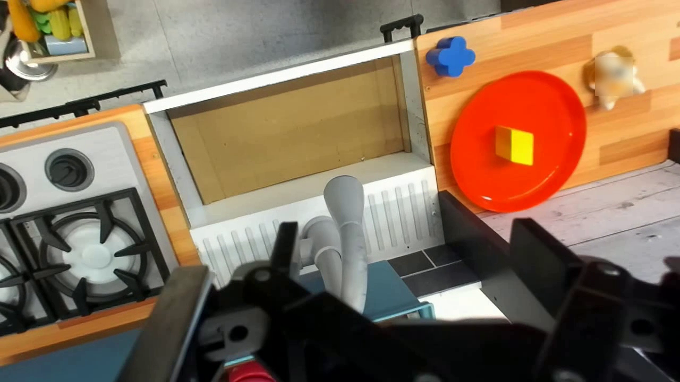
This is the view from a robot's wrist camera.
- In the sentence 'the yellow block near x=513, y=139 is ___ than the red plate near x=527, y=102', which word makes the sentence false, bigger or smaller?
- bigger
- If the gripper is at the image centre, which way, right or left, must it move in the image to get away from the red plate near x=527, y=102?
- left
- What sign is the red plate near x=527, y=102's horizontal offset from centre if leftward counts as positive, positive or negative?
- negative
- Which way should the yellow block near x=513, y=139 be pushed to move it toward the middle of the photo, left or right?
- left
